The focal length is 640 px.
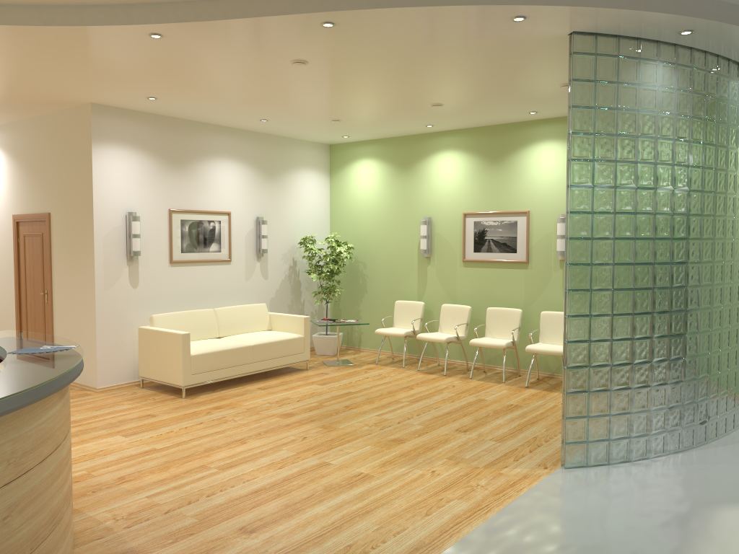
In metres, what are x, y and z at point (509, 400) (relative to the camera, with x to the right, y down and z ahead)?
(1.56, 1.38, 7.13)

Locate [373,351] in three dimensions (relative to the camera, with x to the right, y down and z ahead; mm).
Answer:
(63, 1184, 10142)

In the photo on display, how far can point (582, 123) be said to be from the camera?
487cm

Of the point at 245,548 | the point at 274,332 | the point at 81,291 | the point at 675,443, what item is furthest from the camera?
the point at 274,332

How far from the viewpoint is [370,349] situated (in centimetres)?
1018

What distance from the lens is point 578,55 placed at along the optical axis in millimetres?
4830

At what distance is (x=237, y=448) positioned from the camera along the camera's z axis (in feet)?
18.0

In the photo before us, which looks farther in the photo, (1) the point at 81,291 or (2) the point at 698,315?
(1) the point at 81,291

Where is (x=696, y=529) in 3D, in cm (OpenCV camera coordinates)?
(203, 157, 397)

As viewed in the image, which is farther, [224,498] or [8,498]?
[224,498]

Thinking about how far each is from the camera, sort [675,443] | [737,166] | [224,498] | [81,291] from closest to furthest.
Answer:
[224,498], [675,443], [737,166], [81,291]

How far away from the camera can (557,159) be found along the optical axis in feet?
26.8

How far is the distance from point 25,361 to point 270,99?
448 centimetres

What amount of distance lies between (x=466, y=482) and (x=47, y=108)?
647cm

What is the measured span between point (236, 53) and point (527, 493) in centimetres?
417

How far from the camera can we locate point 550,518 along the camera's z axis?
4120 mm

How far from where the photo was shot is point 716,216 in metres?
5.53

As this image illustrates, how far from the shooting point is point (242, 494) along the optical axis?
4499 millimetres

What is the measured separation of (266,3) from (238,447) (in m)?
3.56

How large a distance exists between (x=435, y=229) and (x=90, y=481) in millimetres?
5944

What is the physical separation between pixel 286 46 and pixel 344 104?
2240 millimetres

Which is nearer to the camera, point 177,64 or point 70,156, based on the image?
point 177,64

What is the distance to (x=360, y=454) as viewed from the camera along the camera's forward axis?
17.6 feet
